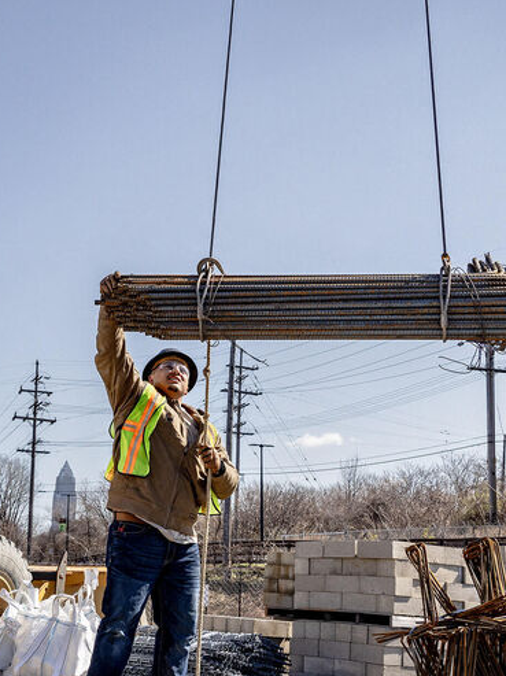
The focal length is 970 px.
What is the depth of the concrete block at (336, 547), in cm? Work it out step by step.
Opposite edges: (321, 548), (357, 548)
True size ~ 33.6 cm
Size in the image = 357 - 321 = 36 px
Depth = focal length * true size / size in the image = 970 * 33.6 / 36 = 905.3 cm
